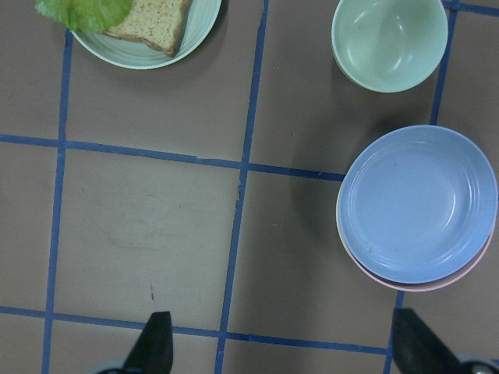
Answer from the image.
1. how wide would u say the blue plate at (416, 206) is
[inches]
roughly 8.1 in
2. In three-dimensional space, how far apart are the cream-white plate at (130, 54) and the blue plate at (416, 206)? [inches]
16.6 in or so.
